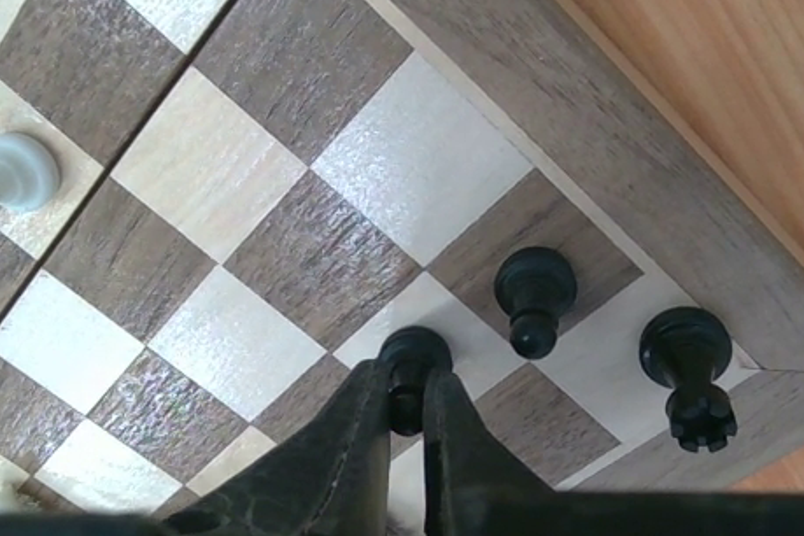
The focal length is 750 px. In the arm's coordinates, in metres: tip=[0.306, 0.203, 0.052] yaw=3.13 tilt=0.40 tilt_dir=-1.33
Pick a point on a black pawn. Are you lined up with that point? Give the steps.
Black pawn: at (535, 286)
Where the gripper would land: (414, 356)
Error right in the image ≈ 0.025 m
Error up in the image ≈ 0.019 m
Image right, in the arm's axes = (cos(yaw), sin(yaw)) = (cos(3.13), sin(3.13)) = (-1.000, 0.012)
Image up, in the arm's axes = (-sin(yaw), cos(yaw)) = (-0.012, -1.000)
Move = error right · image right + error up · image up = 0.025 · (-1.000, 0.012) + 0.019 · (-0.012, -1.000) = (-0.025, -0.019) m
Target = tip + move = (0.306, 0.203) + (-0.025, -0.019) = (0.281, 0.184) m
Length of the move = √((-0.025)² + (-0.019)²) = 0.031 m
Lined up (within 0.02 m)? 0.031 ≥ 0.02, so no
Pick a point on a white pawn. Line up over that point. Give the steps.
White pawn: at (14, 179)
Where the gripper would land: (414, 356)
Error right in the image ≈ -0.076 m
Error up in the image ≈ 0.038 m
Image right, in the arm's axes = (cos(yaw), sin(yaw)) = (cos(3.13), sin(3.13)) = (-1.000, 0.012)
Image up, in the arm's axes = (-sin(yaw), cos(yaw)) = (-0.012, -1.000)
Move = error right · image right + error up · image up = -0.076 · (-1.000, 0.012) + 0.038 · (-0.012, -1.000) = (0.076, -0.039) m
Target = tip + move = (0.306, 0.203) + (0.076, -0.039) = (0.382, 0.164) m
Length of the move = √(0.076² + (-0.039)²) = 0.085 m
Already lined up (within 0.02 m)? 0.085 ≥ 0.02, so no
